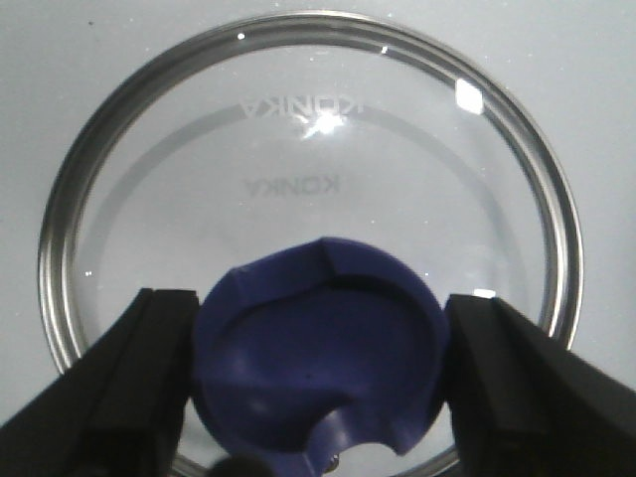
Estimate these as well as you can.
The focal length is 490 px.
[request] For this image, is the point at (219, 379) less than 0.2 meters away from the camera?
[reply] yes
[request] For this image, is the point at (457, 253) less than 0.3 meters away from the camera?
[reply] yes
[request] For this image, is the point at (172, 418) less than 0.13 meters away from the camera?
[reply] yes
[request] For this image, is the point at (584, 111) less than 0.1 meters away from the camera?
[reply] no
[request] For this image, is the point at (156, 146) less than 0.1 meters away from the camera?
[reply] no
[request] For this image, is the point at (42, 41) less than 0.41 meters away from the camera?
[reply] yes
